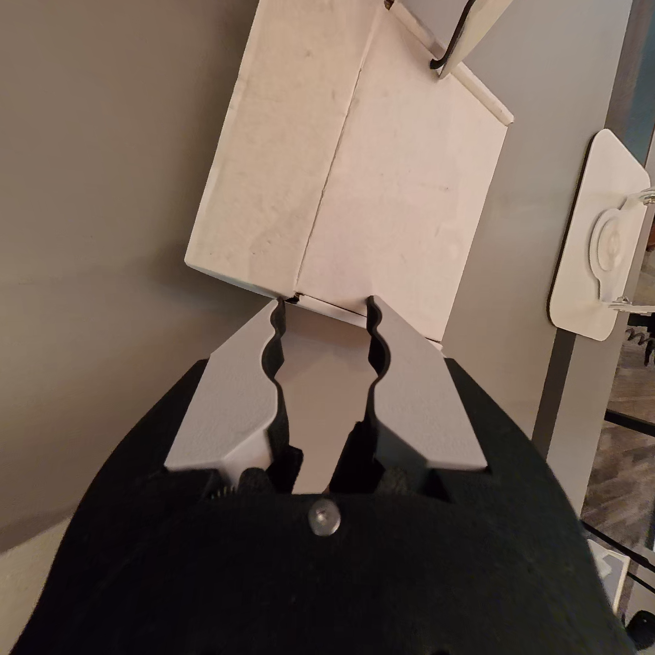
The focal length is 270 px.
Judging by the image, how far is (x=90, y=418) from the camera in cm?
14.9

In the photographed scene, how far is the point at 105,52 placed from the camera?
131 millimetres

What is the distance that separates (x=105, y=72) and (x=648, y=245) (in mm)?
2947

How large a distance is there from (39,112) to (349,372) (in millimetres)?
218

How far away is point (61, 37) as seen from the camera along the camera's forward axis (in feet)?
0.41

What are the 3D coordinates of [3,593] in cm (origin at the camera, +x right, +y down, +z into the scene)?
(-16.9, 13.9, 14.4)

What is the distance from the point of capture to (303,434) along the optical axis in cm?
20.6

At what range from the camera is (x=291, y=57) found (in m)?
0.12

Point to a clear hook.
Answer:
(609, 234)

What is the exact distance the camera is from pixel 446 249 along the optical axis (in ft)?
0.55

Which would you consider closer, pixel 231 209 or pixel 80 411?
pixel 231 209

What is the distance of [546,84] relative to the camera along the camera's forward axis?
0.26 m

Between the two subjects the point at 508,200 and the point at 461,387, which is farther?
the point at 508,200

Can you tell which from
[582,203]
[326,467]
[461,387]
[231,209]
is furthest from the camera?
[582,203]

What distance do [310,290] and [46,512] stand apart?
18.3 cm

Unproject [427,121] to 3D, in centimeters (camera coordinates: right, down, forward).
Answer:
(5.5, -11.3, 15.1)

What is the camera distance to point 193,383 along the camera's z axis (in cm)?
8.2

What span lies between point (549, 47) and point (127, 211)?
0.39m
